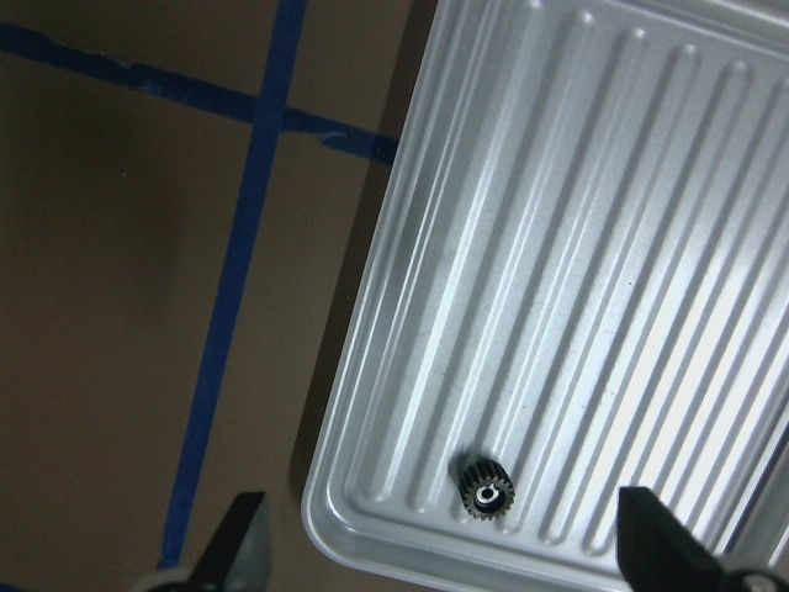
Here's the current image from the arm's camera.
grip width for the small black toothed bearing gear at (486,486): 0.021 m.
